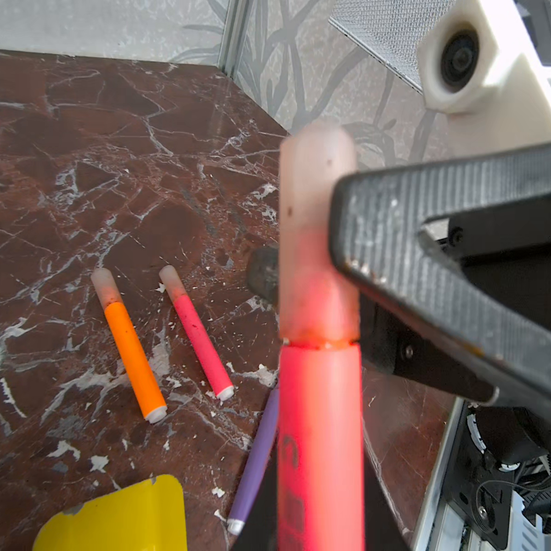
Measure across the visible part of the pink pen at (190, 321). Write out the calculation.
Actual size ≈ 13.4 cm
Edges: (164, 268), (228, 398)
Size in pixels = √((228 − 164)² + (398 − 268)²) = 145 px
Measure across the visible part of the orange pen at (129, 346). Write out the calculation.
Actual size ≈ 13.7 cm
Edges: (100, 268), (158, 420)
Size in pixels = √((158 − 100)² + (420 − 268)²) = 163 px
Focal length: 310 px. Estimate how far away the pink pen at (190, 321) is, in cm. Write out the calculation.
Distance from the camera = focal length × actual size / size in pixels = 310 × 13.4 / 145 = 28.6 cm
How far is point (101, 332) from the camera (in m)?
0.255
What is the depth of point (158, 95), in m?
0.499
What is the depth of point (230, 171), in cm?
46.3
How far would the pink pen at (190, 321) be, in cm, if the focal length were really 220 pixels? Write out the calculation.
Distance from the camera = focal length × actual size / size in pixels = 220 × 13.4 / 145 = 20.3 cm
